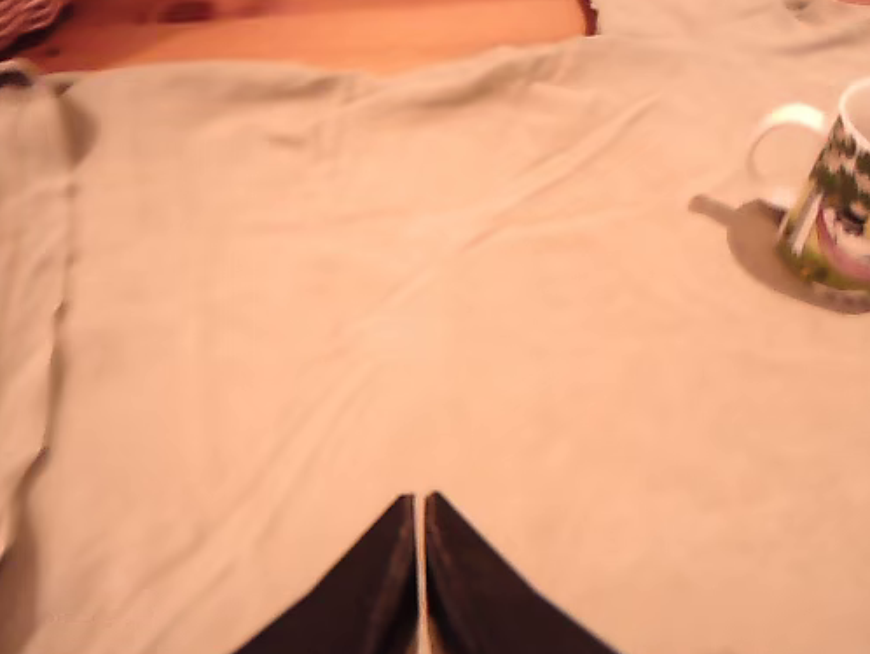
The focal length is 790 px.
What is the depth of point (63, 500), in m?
0.285
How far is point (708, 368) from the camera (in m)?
0.349
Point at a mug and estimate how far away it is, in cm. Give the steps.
Pixel: (860, 228)
Endpoints: (843, 95), (843, 299)
Size in the image = 299 - 95 = 204 px
True size ≈ 9.4 cm
Distance from the camera = focal length * true size / size in the image = 790 * 9.4 / 204 = 36.4 cm
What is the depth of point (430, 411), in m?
0.321
